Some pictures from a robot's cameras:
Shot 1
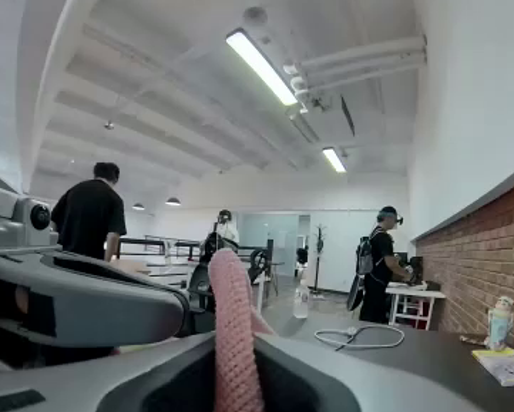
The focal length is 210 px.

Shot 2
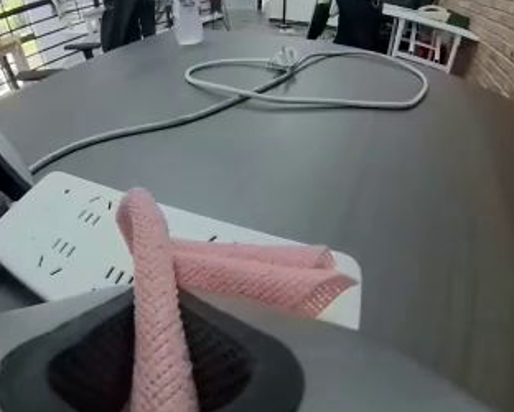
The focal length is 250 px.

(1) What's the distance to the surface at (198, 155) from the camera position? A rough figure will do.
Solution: about 0.2m
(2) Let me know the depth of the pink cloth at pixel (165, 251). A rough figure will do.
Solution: about 0.1m
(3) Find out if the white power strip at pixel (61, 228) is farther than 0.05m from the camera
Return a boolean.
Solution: true
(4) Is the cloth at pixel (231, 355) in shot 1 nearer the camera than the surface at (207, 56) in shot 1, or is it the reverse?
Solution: the cloth at pixel (231, 355) in shot 1
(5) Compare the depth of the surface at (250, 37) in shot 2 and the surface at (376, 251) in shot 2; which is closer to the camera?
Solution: the surface at (376, 251) in shot 2
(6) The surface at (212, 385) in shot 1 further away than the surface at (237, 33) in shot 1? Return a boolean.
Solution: false
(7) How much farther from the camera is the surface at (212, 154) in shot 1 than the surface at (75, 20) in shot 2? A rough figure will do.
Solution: 3.4m
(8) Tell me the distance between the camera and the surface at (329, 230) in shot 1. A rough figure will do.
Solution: about 5.5m
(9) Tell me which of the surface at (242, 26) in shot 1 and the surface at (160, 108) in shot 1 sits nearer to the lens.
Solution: the surface at (242, 26) in shot 1
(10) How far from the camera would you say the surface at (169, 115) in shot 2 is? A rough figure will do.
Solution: about 0.3m
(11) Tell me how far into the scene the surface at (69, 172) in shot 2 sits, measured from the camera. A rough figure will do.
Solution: about 0.2m
